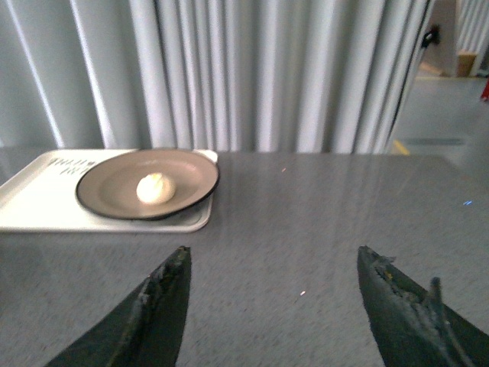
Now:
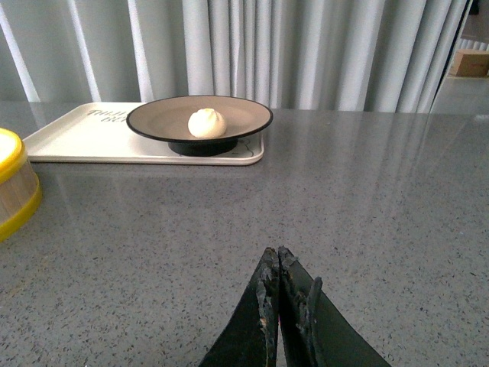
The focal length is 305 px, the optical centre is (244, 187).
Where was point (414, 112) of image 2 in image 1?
[369, 152]
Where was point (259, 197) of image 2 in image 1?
[196, 273]
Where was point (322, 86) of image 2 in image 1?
[280, 129]
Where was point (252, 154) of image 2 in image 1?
[199, 218]
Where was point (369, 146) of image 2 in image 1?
[316, 200]
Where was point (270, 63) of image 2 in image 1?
[227, 110]
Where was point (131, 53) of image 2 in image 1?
[92, 100]
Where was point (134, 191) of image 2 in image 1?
[79, 268]
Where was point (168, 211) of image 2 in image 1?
[107, 294]
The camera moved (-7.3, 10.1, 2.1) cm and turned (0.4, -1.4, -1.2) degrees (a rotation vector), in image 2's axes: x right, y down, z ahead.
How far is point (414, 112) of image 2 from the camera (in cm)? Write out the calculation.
In image 1: (369, 152)
Lens distortion: small
With the camera's turn undone = (369, 152) rotated by (-0.4, 1.4, 1.2) degrees = (378, 157)
Disparity in y = 157 - 112 = 45 px
Pixels from centre = 157 - 187 = -30 px
Depth = (focal length * move down - pixels from centre * move ahead) / disparity = (305 * 10.1 - (-30) * 2.1) / 45 = (3080.5 - (-63)) / 45 = 3143.5 / 45 = 69.9 cm
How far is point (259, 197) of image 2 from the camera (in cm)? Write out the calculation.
In image 1: (196, 273)
Lens distortion: small
With the camera's turn undone = (196, 273) rotated by (-0.4, 1.4, 1.2) degrees = (202, 274)
Disparity in y = 274 - 197 = 77 px
Pixels from centre = 274 - 187 = 87 px
Depth = (focal length * move down - pixels from centre * move ahead) / disparity = (305 * 10.1 - 87 * 2.1) / 77 = (3080.5 - 182.7) / 77 = 2897.8 / 77 = 37.6 cm
